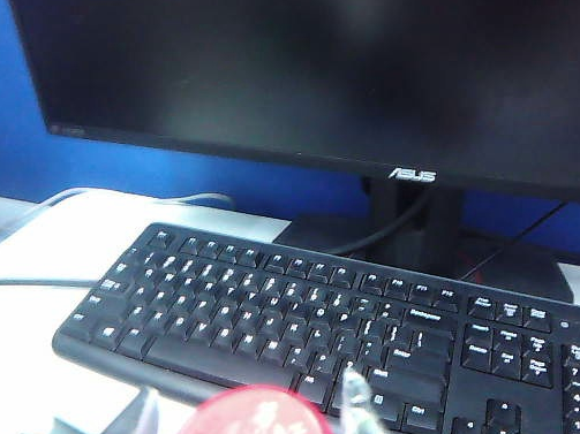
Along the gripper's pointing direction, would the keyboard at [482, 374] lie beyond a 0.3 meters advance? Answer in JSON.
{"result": false}
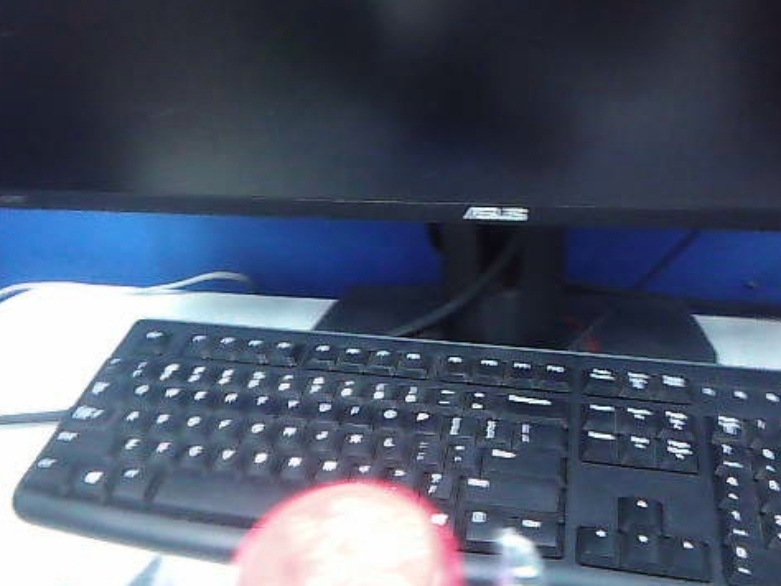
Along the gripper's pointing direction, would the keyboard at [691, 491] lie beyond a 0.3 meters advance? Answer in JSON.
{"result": false}
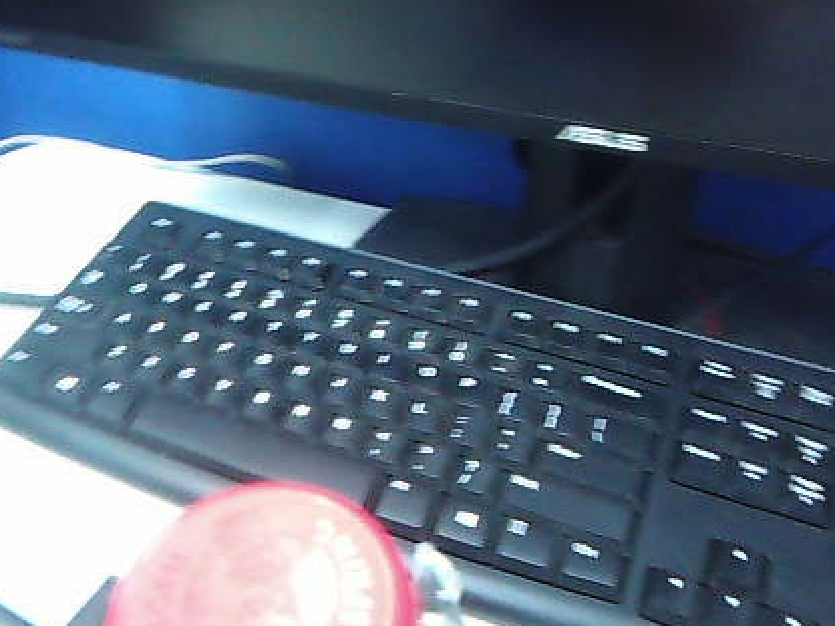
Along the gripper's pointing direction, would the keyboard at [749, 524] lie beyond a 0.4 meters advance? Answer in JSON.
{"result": false}
